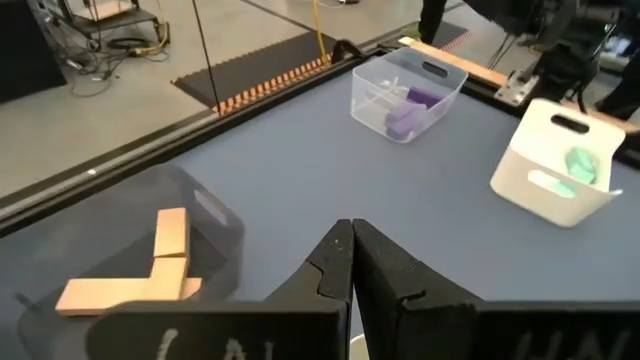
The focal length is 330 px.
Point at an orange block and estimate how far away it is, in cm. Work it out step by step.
Pixel: (172, 226)
Edge pixels: (156, 232), (188, 232)
Apparent size = 188 - 156 = 32 px
Physical size ~ 3.3 cm
Depth = focal length * physical size / apparent size = 330 * 3.3 / 32 = 34.0 cm
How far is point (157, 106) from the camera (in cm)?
196.3
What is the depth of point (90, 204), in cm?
30.5
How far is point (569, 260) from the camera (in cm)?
40.7
